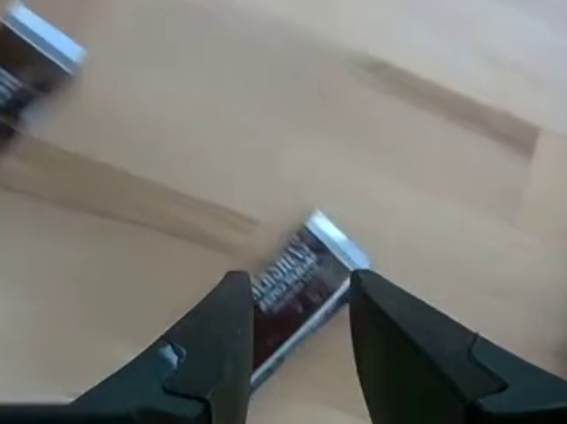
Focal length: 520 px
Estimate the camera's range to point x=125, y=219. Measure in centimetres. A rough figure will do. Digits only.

18

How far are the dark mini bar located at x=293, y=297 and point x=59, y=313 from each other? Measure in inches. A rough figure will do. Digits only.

3

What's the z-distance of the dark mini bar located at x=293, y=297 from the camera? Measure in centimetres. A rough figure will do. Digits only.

19

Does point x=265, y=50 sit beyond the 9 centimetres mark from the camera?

Yep

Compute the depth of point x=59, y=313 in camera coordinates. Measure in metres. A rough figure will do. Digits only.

0.17

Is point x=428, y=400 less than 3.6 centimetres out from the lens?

Nope

